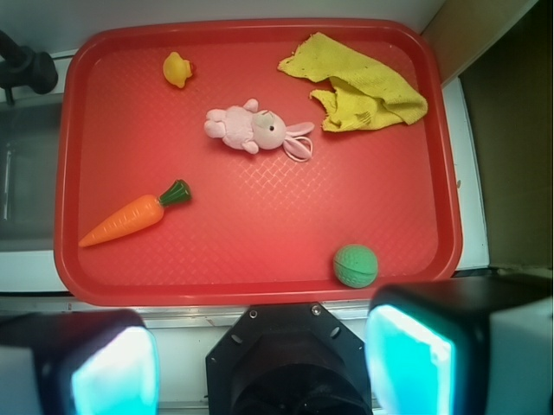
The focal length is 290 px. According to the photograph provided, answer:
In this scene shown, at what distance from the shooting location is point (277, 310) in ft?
0.868

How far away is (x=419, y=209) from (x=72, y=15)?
41.1 centimetres

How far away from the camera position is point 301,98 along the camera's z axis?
0.295 m

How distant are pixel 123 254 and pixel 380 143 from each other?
0.937ft

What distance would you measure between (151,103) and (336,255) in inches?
9.62

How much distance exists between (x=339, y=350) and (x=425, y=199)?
17.3 centimetres

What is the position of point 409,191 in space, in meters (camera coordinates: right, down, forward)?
(0.150, -0.021, 0.288)

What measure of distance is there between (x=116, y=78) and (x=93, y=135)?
6.7cm

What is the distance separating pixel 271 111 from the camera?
11.56 inches

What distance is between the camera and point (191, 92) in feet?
0.972

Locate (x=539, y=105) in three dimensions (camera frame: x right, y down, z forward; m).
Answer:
(0.235, -0.091, 0.214)

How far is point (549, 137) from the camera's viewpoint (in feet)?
0.686

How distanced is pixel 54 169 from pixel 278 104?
0.823ft

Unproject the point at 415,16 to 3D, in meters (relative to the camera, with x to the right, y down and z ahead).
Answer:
(0.163, -0.208, 0.284)

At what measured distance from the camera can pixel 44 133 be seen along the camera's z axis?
0.298m

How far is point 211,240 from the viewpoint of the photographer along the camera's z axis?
0.283 metres

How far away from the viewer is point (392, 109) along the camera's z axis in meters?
0.285

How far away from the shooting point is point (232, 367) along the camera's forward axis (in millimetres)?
254
